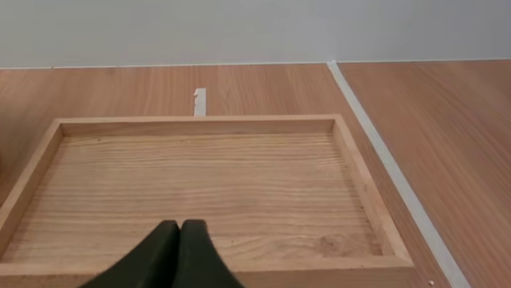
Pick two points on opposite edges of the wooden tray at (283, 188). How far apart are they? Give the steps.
Real size ~ 26.0 cm
Opposite edges: (1, 209), (383, 203)
Size in pixels = sqrt((383 - 1)**2 + (209 - 203)**2) = 382 px
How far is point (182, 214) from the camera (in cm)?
27.2
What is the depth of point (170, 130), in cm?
34.3
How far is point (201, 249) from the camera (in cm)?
9.7
